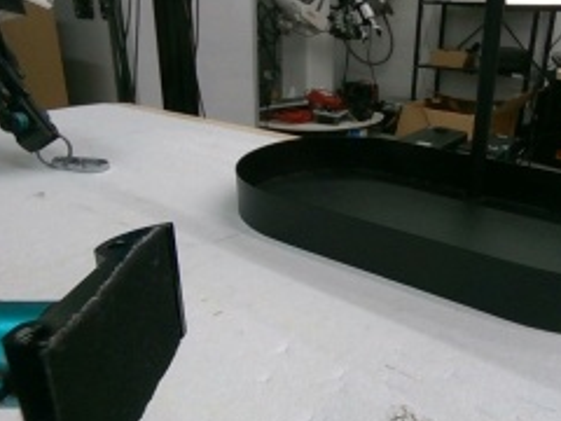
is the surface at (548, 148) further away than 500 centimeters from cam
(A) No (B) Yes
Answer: A
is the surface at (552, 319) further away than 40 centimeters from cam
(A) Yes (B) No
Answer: B
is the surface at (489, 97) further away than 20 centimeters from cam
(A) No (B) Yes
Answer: B
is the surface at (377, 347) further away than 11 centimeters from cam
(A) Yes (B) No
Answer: A
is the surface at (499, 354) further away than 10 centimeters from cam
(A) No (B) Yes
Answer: B
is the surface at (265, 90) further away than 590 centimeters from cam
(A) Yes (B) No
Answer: B
